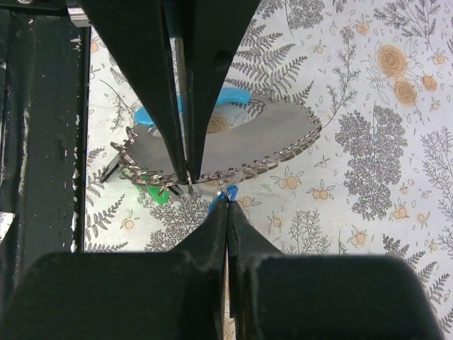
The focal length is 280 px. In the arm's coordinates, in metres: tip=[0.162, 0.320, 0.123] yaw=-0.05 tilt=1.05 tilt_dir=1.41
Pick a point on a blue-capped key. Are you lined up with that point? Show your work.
Blue-capped key: at (230, 95)
Going straight down, the gripper lands at: (207, 213)
Offset right in the image ≈ 0.020 m
Offset up in the image ≈ 0.114 m
Image right, in the arm's axes = (cos(yaw), sin(yaw)) = (cos(-0.05), sin(-0.05)) = (0.999, -0.050)
Image up, in the arm's axes = (-sin(yaw), cos(yaw)) = (0.050, 0.999)
Move = offset right * image right + offset up * image up = 0.020 * (0.999, -0.050) + 0.114 * (0.050, 0.999) = (0.026, 0.113) m
New position = tip + move = (0.162, 0.320) + (0.026, 0.113) = (0.188, 0.433) m
Distance to move = sqrt(0.026^2 + 0.113^2) = 0.116 m
Lined up (within 0.02 m)? 0.116 >= 0.02, so no
